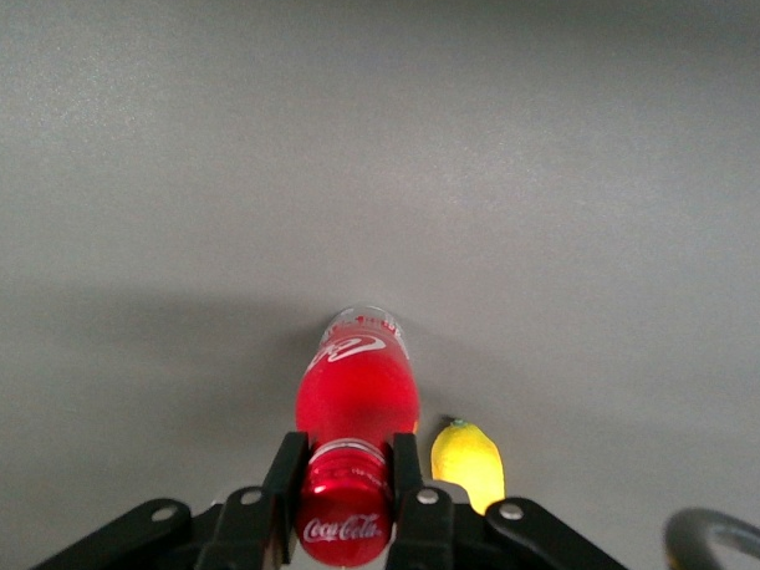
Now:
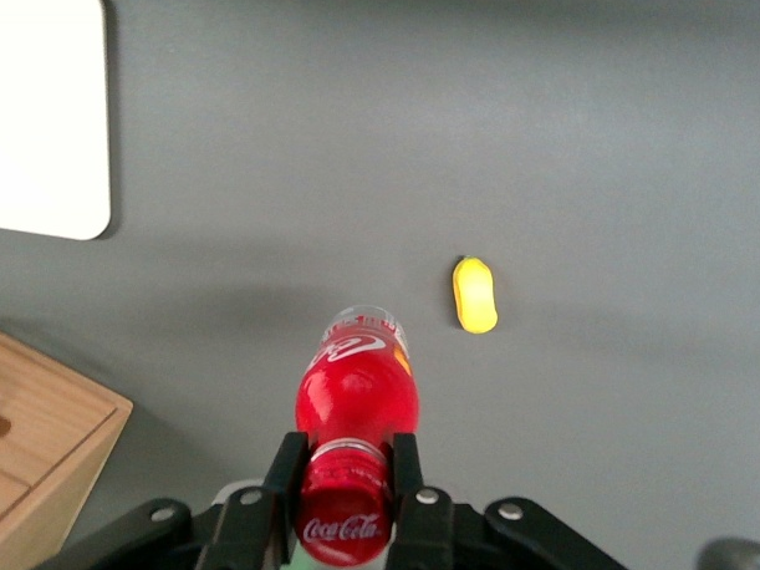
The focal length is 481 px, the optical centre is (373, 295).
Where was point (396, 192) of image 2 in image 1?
[334, 305]
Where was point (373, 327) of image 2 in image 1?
moved
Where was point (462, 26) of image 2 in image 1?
[453, 31]
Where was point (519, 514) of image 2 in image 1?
on the gripper
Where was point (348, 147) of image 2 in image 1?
[251, 224]
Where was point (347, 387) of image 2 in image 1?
moved
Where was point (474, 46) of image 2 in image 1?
[474, 65]
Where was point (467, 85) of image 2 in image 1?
[461, 128]
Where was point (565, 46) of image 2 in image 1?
[626, 74]
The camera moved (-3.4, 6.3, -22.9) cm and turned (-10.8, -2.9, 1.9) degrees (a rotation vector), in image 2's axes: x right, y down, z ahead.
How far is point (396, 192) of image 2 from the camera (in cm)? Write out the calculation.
Match in image 1: (334, 305)
Lens distortion: small
Corrected for the turn = (334, 305) rotated by (10.8, 2.9, -1.9) degrees = (357, 215)
Disparity in x = 357 - 396 = -39 px
Pixels from centre = 357 - 373 = -16 px
Depth = (focal length · move right - pixels from centre · move ahead) / disparity = (481 · (-3.4) - (-16) · (-22.9)) / (-39) = (-1635.4 - 366.4) / (-39) = -2001.8 / (-39) = 51.3 cm
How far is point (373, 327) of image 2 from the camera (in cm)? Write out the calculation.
Match in image 1: it moved, so can't triangulate
Estimated depth ≈ 22.3 cm
